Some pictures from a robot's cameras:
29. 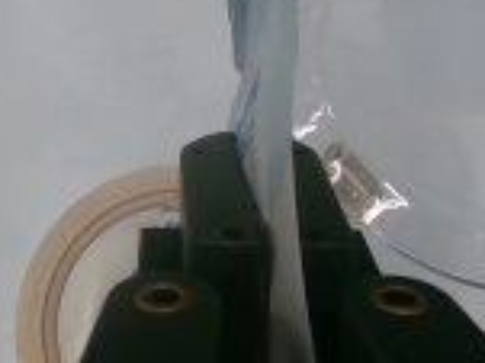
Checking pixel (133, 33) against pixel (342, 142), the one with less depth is pixel (342, 142).
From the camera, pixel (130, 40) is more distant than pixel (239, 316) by 19 centimeters.
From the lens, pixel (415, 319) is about 7 centimeters away.
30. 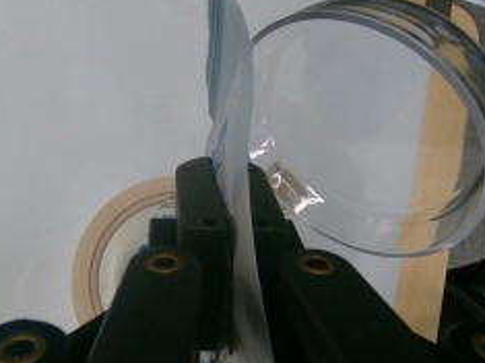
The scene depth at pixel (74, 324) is 23 centimeters.
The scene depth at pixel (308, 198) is 16 centimeters.
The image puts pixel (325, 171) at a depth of 16 centimeters.
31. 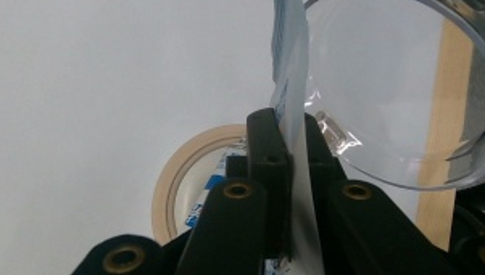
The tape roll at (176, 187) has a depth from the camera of 16 centimeters.
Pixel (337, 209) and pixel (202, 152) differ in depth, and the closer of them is pixel (337, 209).
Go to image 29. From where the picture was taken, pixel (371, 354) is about 7 centimeters away.
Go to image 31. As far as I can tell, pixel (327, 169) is 9 centimeters from the camera.
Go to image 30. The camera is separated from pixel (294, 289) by 7 centimeters.
